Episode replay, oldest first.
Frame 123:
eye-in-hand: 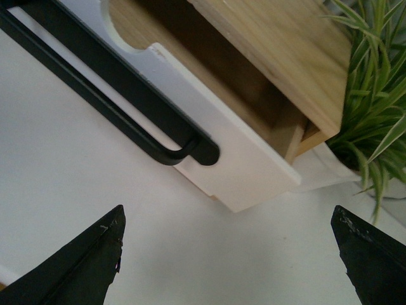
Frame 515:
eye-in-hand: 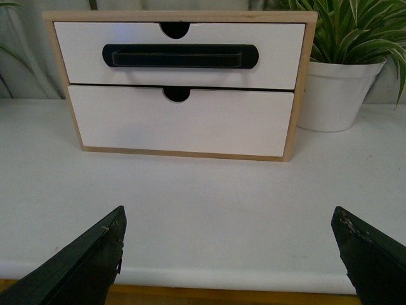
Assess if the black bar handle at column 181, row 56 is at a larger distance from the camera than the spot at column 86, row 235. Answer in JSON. {"result": true}
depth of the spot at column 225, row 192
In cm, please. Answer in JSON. {"result_cm": 34}
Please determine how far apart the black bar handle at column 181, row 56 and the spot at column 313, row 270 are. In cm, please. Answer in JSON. {"result_cm": 27}
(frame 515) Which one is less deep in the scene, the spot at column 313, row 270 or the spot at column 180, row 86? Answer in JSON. {"result": "spot at column 313, row 270"}
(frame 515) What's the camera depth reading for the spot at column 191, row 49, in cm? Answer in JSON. {"result_cm": 31}
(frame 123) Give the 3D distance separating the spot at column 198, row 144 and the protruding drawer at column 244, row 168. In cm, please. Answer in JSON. {"result_cm": 4}
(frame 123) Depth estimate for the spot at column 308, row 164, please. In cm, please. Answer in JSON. {"result_cm": 39}
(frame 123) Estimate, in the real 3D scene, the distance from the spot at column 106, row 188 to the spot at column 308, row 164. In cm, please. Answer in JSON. {"result_cm": 29}
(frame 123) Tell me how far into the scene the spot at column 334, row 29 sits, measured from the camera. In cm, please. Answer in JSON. {"result_cm": 35}
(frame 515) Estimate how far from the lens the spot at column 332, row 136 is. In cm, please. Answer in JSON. {"result_cm": 49}
